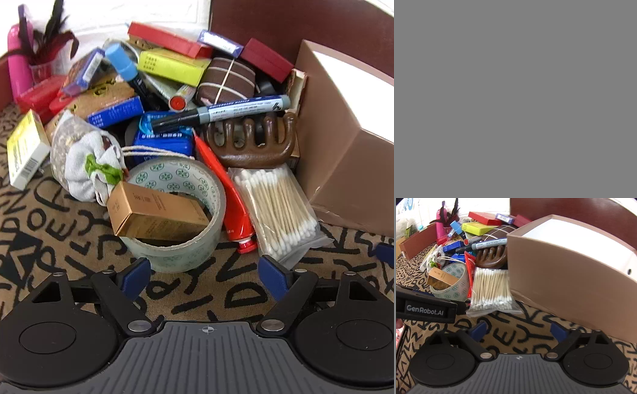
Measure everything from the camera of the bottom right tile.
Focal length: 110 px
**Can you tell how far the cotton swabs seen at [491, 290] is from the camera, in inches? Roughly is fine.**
7

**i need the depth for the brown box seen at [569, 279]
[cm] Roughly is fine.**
12

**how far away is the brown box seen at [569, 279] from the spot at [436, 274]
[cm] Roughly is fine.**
22

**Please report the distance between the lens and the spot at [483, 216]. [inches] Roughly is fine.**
10

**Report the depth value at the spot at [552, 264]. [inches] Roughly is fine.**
5

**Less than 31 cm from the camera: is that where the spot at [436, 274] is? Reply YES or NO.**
YES

